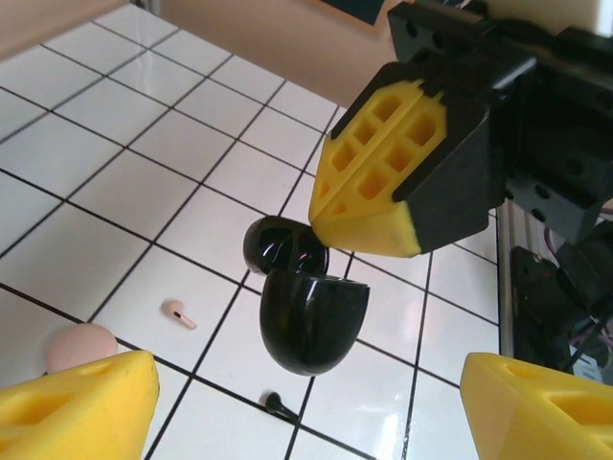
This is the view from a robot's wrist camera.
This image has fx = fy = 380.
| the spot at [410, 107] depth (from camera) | 131 millimeters |
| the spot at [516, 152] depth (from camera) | 140 millimeters |
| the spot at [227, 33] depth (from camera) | 693 millimeters |
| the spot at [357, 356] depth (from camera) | 379 millimeters |
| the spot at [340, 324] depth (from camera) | 121 millimeters |
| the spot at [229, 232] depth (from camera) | 422 millimeters |
